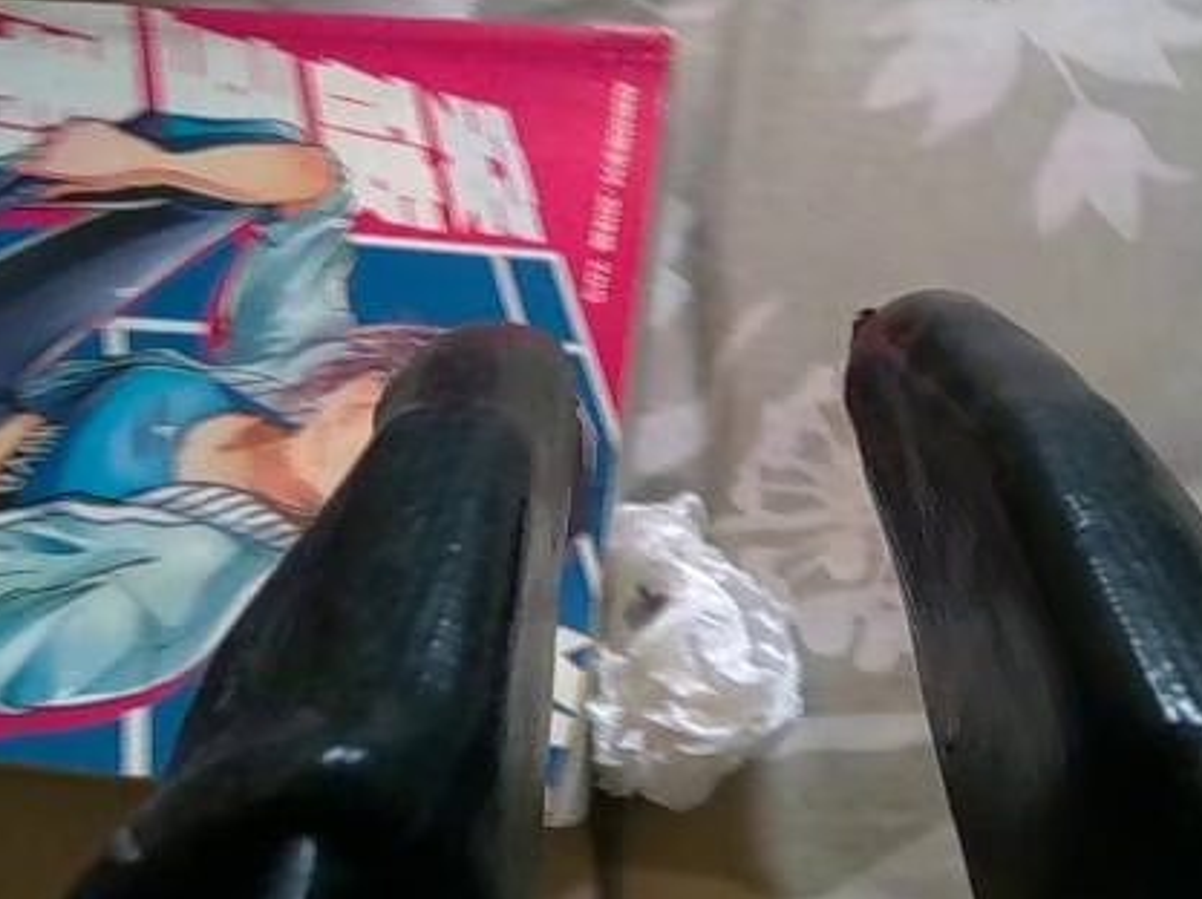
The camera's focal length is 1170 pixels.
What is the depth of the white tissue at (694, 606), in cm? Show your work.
True size ≈ 5.0 cm
Edge pixels: (694, 497), (694, 805)
Size in the image = 805 − 497 = 308 px
Depth = focal length × true size / size in the image = 1170 × 5.0 / 308 = 19.0 cm
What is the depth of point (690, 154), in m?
0.240
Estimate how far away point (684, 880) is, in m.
0.190
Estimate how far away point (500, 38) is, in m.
0.237
